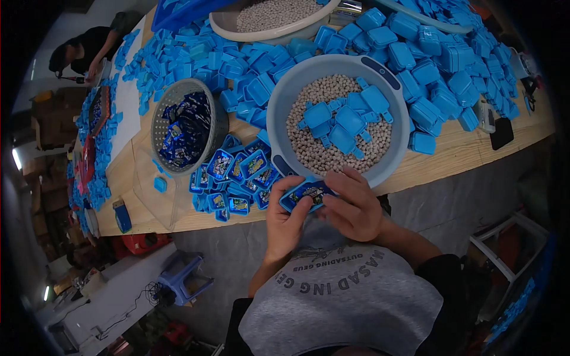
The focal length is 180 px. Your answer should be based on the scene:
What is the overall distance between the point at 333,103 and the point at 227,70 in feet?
0.889

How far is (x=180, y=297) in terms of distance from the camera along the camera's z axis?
122.1cm

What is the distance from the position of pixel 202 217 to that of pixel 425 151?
0.603 m

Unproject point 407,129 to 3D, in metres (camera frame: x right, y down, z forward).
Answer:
(0.214, -0.096, 0.256)

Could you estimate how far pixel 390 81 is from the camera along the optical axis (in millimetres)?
246

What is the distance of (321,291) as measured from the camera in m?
0.198

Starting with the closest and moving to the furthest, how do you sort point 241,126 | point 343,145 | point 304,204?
point 304,204 < point 343,145 < point 241,126

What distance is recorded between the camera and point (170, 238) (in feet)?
6.000

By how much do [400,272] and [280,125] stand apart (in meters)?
0.319

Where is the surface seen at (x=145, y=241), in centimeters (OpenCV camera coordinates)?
(-143.2, 58.7, 141.6)

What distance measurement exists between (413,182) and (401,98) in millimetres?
193

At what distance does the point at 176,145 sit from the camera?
1.376 feet

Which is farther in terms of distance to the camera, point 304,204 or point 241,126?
point 241,126

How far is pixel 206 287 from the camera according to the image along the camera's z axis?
164.6 cm

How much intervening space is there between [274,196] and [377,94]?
27.2 centimetres

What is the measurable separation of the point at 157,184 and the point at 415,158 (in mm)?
786

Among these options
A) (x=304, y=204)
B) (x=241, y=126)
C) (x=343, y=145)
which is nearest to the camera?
(x=304, y=204)

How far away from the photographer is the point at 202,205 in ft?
1.574

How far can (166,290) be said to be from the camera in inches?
46.46

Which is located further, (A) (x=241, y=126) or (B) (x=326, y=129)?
(A) (x=241, y=126)

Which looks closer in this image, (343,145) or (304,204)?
(304,204)

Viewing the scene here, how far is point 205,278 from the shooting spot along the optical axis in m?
1.743

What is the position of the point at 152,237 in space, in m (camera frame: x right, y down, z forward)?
(-1.379, 0.550, 1.483)
